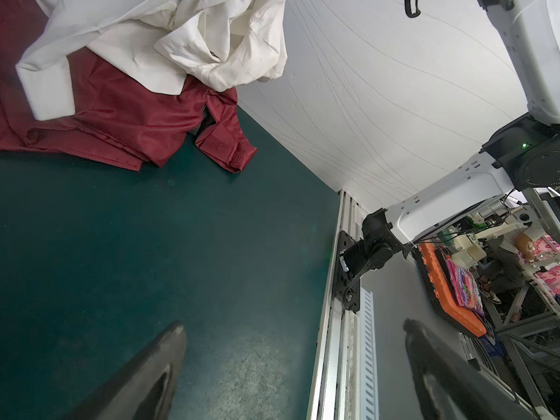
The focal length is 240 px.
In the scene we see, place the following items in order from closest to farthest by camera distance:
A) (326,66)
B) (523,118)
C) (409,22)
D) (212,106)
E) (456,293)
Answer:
1. (523,118)
2. (212,106)
3. (409,22)
4. (326,66)
5. (456,293)

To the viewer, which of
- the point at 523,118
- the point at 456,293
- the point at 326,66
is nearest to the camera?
the point at 523,118

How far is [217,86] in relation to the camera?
357mm

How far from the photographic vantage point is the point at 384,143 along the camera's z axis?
67.1 centimetres

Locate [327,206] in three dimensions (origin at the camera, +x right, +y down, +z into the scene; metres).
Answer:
(0.143, -0.011, 0.683)

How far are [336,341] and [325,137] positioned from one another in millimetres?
523

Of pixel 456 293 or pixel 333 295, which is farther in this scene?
pixel 456 293

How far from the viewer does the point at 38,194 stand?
0.937 feet

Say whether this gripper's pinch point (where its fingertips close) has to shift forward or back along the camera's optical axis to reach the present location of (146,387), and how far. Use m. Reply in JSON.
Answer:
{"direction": "back", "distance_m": 0.019}

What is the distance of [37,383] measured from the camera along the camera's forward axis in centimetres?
21.0

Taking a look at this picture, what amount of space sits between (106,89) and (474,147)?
32.46 inches

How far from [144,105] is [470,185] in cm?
52.1

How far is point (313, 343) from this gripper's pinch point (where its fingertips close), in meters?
0.336

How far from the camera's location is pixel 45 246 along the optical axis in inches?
10.36

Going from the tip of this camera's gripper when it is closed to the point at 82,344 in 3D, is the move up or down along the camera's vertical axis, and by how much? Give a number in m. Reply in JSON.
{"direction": "down", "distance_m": 0.070}

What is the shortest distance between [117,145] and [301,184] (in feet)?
1.400

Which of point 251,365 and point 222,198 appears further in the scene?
point 222,198

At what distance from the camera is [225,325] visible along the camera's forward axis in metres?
0.324

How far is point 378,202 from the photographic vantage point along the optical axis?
78.3cm

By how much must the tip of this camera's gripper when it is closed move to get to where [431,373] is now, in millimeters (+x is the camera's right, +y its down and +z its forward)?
(46, 3, -17)

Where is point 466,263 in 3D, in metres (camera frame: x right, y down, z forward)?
(0.676, 0.180, 0.809)

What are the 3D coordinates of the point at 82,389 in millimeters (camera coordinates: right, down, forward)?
(-172, 147, 222)

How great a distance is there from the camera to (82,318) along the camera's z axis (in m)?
0.248

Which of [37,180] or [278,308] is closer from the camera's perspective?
[37,180]

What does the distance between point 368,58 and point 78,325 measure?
2.335 feet

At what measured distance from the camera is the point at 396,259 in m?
0.751

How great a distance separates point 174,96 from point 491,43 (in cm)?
68.2
